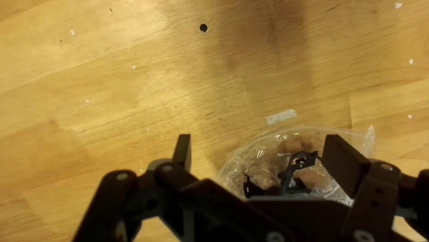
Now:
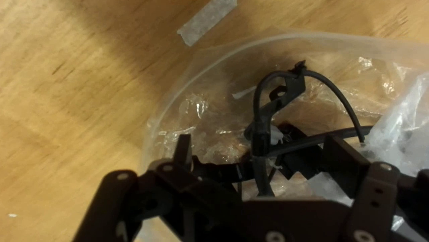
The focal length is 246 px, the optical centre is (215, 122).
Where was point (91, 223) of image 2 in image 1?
on the gripper
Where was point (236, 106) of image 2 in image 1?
[276, 159]
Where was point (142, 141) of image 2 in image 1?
[224, 158]
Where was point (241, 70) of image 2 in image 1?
[286, 143]
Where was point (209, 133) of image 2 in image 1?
[258, 168]
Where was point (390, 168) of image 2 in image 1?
on the gripper
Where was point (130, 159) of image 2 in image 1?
[213, 165]
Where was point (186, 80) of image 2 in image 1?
[259, 138]
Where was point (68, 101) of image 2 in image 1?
[204, 127]
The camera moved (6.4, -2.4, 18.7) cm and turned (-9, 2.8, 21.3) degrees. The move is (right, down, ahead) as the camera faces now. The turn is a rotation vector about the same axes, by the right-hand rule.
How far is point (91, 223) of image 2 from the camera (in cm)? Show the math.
In image 1: it moves with the camera, so can't triangulate
Estimated depth ≈ 8.1 cm
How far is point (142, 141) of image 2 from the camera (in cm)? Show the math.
In image 1: (224, 158)
Lens distortion: small
With the camera's turn undone = (224, 158) rotated by (9, -2.8, -21.3) degrees = (217, 116)
Disparity in x = 217 - 142 = 75 px
Pixels from centre = 217 - 215 = 2 px
Depth = (focal length * move right - pixels from centre * move ahead) / disparity = (246 * 6.4 - 2 * 18.7) / 75 = (1574.4 - 37.4) / 75 = 1537 / 75 = 20.5 cm
